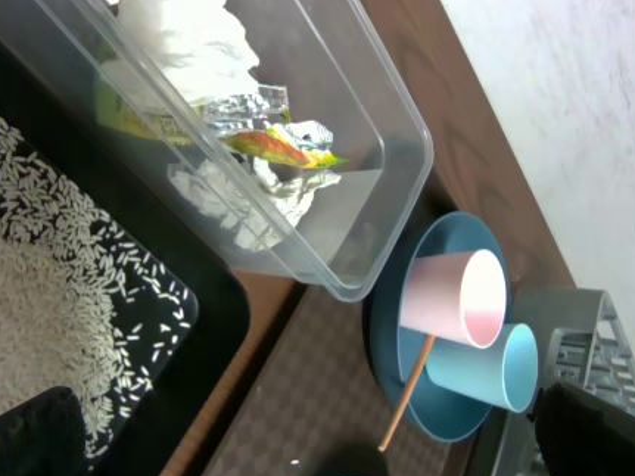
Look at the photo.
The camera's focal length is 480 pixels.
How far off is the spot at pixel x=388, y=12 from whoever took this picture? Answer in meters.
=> About 0.450 meters.
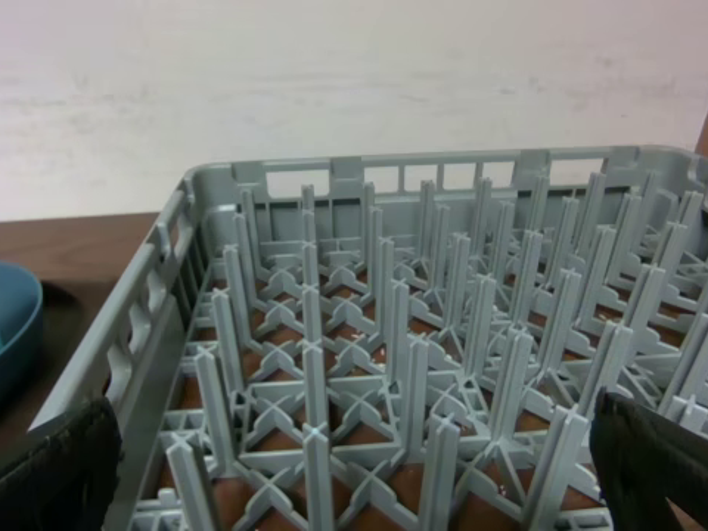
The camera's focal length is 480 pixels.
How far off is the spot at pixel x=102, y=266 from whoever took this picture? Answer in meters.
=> About 0.481 meters.
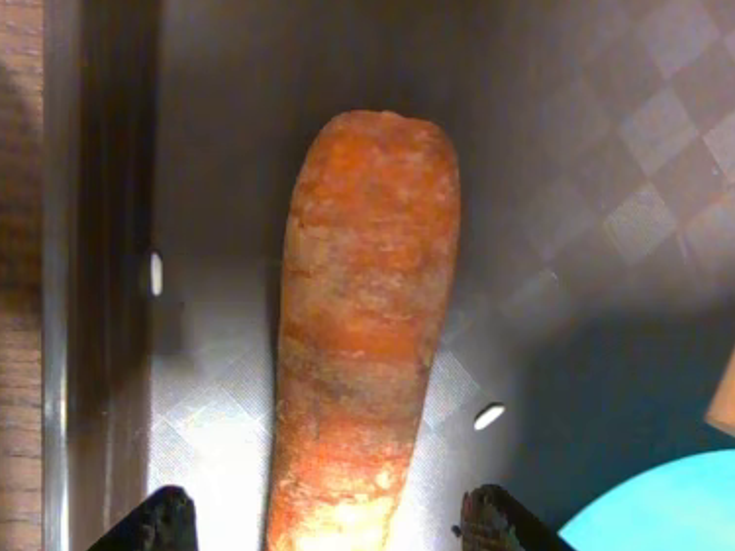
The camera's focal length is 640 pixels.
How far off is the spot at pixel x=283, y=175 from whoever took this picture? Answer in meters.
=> About 0.114 meters.
